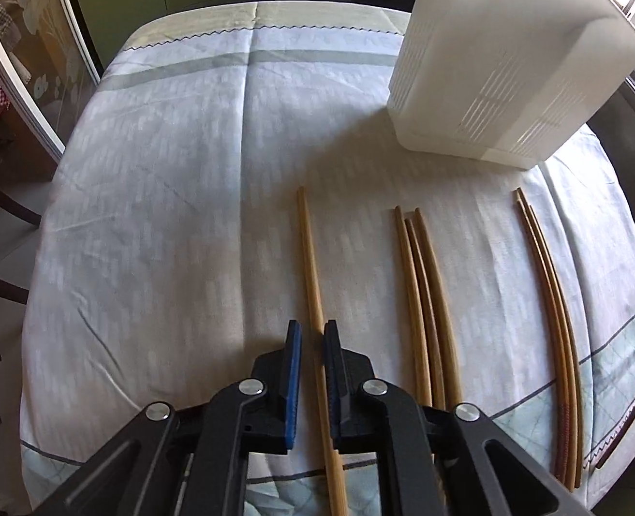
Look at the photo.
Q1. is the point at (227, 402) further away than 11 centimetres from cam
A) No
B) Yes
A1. A)

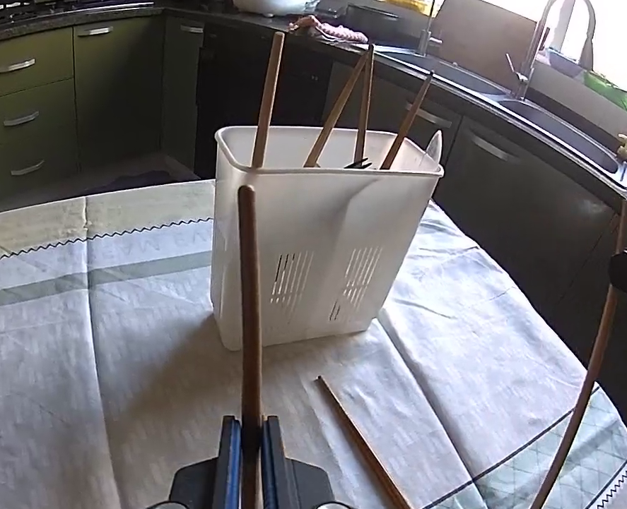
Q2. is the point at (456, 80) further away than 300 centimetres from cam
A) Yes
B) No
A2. B)

